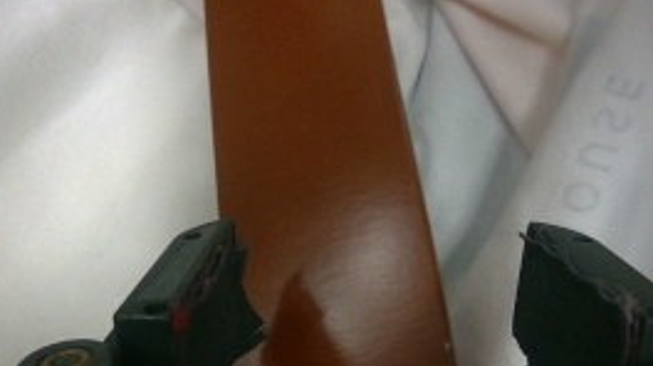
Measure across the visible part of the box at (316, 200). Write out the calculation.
Real size ≈ 4.8 cm
Edge pixels: (221, 208), (421, 193)
Apparent size = sqrt((421 - 221)^2 + (208 - 193)^2) = 201 px
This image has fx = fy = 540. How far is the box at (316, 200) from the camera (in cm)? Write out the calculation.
Depth = focal length * real size / apparent size = 540 * 4.8 / 201 = 12.9 cm
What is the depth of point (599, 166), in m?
0.15
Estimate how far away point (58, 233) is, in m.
0.20
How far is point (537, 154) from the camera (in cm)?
16.0
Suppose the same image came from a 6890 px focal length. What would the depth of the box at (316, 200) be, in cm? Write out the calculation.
Depth = focal length * real size / apparent size = 6890 * 4.8 / 201 = 164.5 cm
